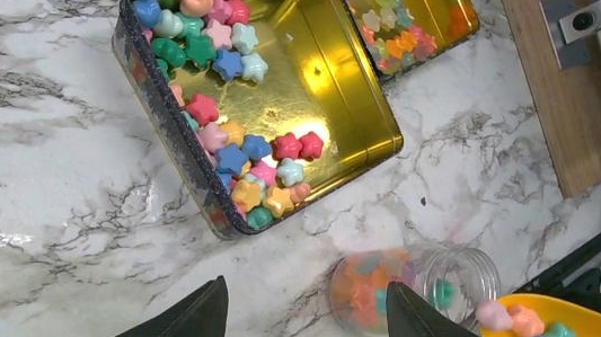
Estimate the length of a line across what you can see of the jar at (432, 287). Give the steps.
True size ≈ 13.5 cm
Endpoints: (329, 294), (500, 283)
Size in pixels = √((500 - 329)² + (294 - 283)²) = 171 px
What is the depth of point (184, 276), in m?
0.32
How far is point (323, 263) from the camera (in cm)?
38.3
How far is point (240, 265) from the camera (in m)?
0.34
